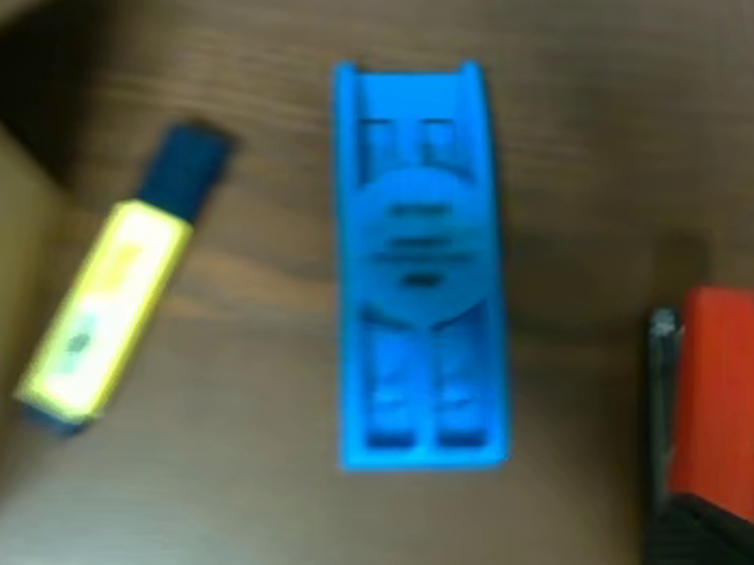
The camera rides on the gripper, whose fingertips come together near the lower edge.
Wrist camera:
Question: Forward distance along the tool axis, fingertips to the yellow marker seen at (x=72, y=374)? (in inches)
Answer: approximately 5.3 inches

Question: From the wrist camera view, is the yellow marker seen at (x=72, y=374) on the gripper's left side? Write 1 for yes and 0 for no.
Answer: 1

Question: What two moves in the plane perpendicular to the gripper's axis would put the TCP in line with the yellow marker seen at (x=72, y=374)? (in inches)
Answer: left: 3.2 inches and down: 2.1 inches

